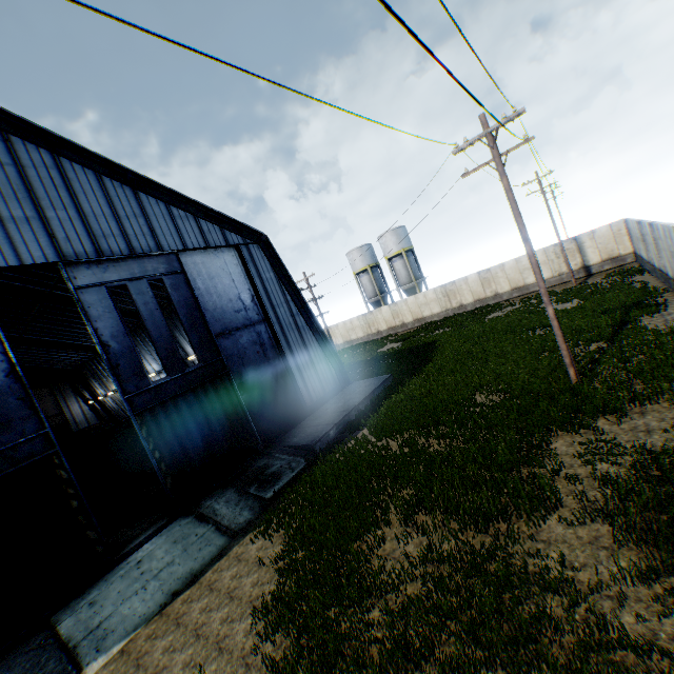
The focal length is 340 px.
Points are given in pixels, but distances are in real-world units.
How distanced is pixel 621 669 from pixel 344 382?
19.0m

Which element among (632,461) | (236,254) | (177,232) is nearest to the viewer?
(632,461)

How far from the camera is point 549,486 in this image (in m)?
7.81

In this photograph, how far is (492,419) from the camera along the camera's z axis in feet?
37.6

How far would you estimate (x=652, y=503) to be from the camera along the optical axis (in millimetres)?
6332

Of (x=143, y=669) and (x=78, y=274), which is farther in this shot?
(x=78, y=274)

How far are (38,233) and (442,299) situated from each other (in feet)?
112

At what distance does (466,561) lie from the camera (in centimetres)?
695

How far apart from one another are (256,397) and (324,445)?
4.51m

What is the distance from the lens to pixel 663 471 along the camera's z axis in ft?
22.2

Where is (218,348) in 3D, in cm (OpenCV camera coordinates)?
(-573, 53, 1630)

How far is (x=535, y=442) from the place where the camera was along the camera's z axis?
961 centimetres

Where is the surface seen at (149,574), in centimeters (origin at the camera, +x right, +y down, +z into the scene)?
(-584, 737, 1046)

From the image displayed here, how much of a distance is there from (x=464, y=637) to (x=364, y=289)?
4621cm

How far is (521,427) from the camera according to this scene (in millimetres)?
10625

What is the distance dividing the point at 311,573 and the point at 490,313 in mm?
28411

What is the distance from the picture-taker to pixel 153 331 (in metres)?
14.2

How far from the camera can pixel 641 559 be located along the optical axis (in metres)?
5.37

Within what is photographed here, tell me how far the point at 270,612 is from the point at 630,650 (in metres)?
6.69

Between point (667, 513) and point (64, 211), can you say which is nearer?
point (667, 513)

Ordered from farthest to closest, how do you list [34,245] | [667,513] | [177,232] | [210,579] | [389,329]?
[389,329]
[177,232]
[34,245]
[210,579]
[667,513]

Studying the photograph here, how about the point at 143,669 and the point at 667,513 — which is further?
the point at 143,669

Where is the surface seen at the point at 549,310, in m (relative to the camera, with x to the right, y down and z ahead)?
(7.33, -0.93, 11.65)
